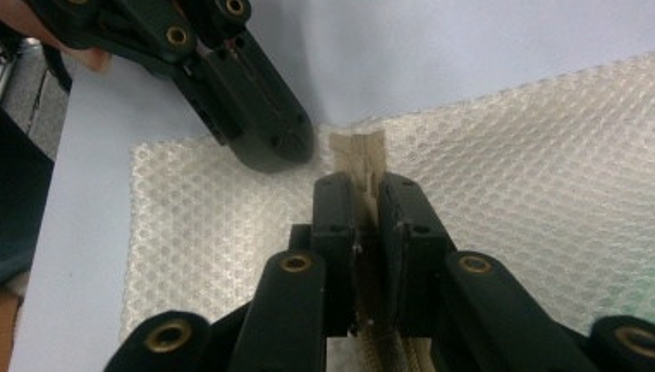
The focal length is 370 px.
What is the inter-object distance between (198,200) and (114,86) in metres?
0.070

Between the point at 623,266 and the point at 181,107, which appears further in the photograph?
the point at 181,107

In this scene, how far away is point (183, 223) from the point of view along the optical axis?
0.397 ft

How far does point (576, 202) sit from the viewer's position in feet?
0.368

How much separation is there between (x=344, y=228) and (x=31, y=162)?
31.0cm

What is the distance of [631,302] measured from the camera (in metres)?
0.098

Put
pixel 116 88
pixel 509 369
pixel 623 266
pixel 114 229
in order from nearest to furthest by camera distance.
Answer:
pixel 509 369
pixel 623 266
pixel 114 229
pixel 116 88

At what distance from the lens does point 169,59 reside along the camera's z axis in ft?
0.301

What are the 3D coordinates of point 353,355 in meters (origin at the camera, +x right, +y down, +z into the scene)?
(0.006, 0.038, 0.084)

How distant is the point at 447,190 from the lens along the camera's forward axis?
0.375 feet

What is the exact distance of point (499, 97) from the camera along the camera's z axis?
0.411ft

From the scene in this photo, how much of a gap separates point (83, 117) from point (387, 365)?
14.5 centimetres

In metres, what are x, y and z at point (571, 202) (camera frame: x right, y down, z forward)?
(0.074, 0.005, 0.112)

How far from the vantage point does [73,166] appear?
0.452 feet

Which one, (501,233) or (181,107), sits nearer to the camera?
(501,233)

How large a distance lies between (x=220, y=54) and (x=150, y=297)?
7.4 cm

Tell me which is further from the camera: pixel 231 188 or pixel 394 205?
pixel 231 188

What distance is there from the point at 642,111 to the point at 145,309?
0.545 feet

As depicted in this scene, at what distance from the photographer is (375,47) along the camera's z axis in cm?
14.5

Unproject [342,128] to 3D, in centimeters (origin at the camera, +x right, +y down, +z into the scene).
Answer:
(0.5, -2.0, 13.0)

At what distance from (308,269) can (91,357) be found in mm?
86

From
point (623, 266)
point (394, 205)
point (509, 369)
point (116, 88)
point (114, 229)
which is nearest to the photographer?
point (509, 369)

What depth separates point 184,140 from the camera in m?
0.134
